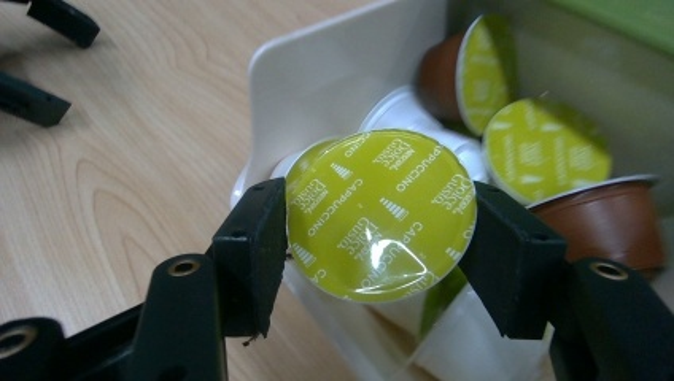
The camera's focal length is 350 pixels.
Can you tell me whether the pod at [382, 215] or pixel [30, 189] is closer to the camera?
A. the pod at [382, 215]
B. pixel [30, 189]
A
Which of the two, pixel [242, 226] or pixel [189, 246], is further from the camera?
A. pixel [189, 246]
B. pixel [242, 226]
A
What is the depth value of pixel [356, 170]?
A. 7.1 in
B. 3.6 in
B
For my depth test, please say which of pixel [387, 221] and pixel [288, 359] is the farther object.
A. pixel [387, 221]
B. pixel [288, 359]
B
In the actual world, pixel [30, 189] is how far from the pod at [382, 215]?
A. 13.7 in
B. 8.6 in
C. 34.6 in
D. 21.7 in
B
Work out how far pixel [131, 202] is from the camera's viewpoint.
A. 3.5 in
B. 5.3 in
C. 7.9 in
C
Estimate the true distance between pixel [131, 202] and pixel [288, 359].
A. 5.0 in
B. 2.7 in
A
